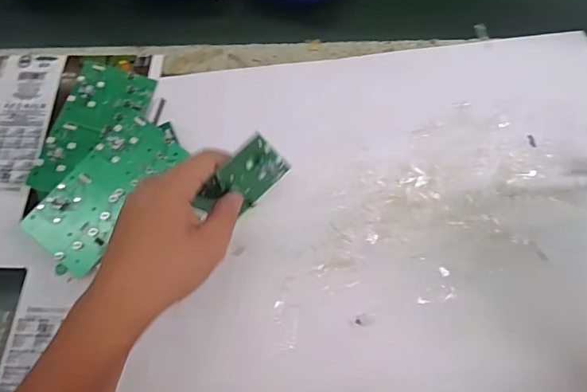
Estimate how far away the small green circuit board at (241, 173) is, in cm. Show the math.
Endpoints: (206, 213), (273, 147)
Actual size ≈ 8.2 cm
Size in the image = √((273 − 206)² + (213 − 147)²) = 94 px
Focal length ≈ 460 px
Distance from the camera = focal length × actual size ÷ size in the image = 460 × 8.2 ÷ 94 = 40.1 cm
